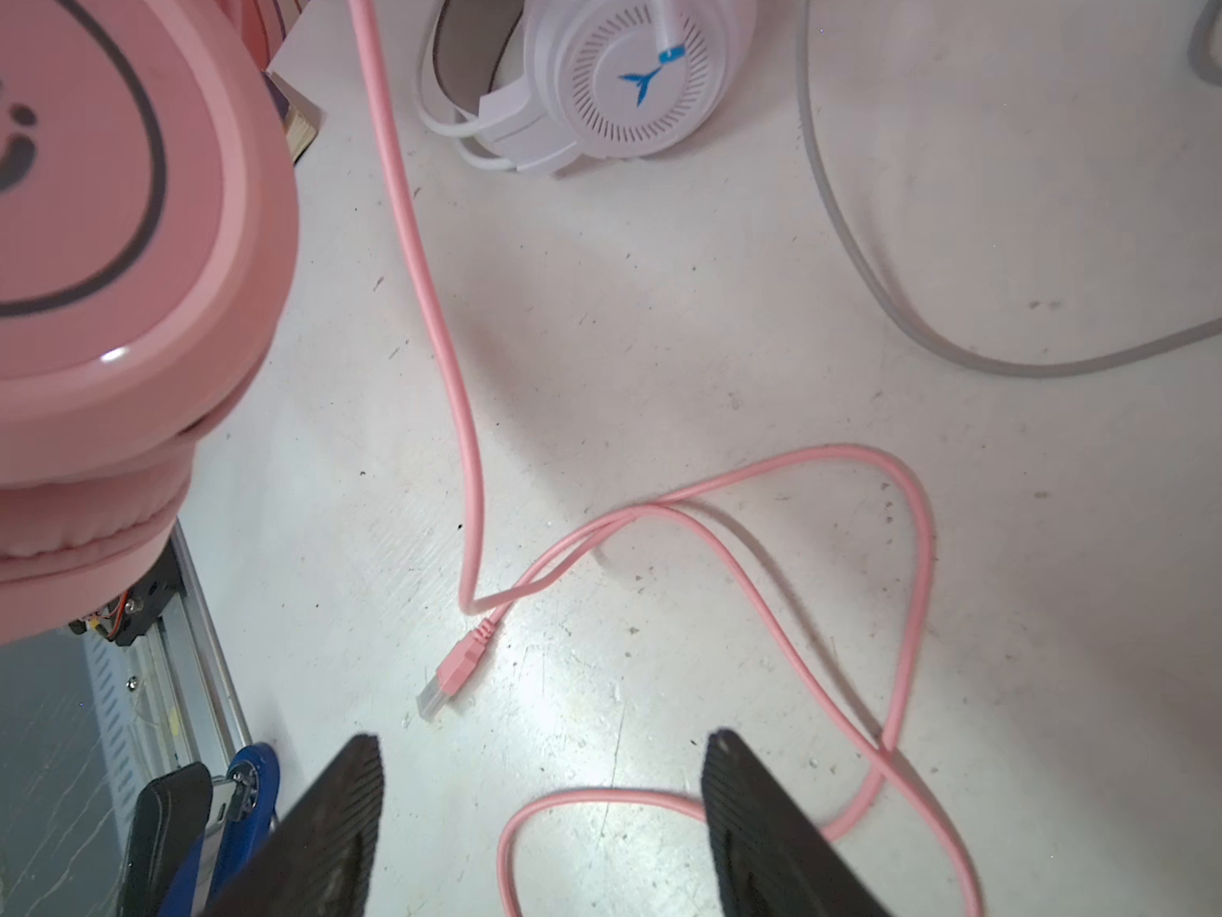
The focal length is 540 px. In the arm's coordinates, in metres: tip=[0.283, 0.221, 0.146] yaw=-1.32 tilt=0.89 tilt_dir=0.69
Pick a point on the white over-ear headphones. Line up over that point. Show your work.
White over-ear headphones: pixel (633, 47)
Going straight down, the gripper lands at: (698, 691)
Offset right in the picture ~ 0.011 m, ignoring height (the point only appears left of the landing spot because of the viewpoint)
Offset up in the picture ~ 0.231 m
Picture right, in the arm's axes = (cos(yaw), sin(yaw)) = (cos(-1.32), sin(-1.32)) = (0.248, -0.969)
Picture up, in the arm's axes = (-sin(yaw), cos(yaw)) = (0.969, 0.248)
Move = offset right * picture right + offset up * picture up = 0.011 * (0.248, -0.969) + 0.231 * (0.969, 0.248) = (0.227, 0.047) m
Goal = tip + move = (0.283, 0.221) + (0.227, 0.047) = (0.510, 0.268) m
Length of the move = sqrt(0.227**2 + 0.047**2) = 0.232 m
Lined up before the move (within 0.02 m)? 0.232 >= 0.02, so no
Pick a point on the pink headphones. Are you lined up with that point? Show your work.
Pink headphones: pixel (53, 207)
Going straight down, the gripper lands at: (698, 691)
Offset right in the picture ~ -0.044 m
Offset up in the picture ~ 0.076 m
Picture right, in the arm's axes = (cos(yaw), sin(yaw)) = (cos(-1.32), sin(-1.32)) = (0.248, -0.969)
Picture up, in the arm's axes = (-sin(yaw), cos(yaw)) = (0.969, 0.248)
Move = offset right * picture right + offset up * picture up = -0.044 * (0.248, -0.969) + 0.076 * (0.969, 0.248) = (0.063, 0.061) m
Goal = tip + move = (0.283, 0.221) + (0.063, 0.061) = (0.346, 0.282) m
Length of the move = sqrt(0.063**2 + 0.061**2) = 0.088 m
Lined up (within 0.02 m)? 0.088 >= 0.02, so no
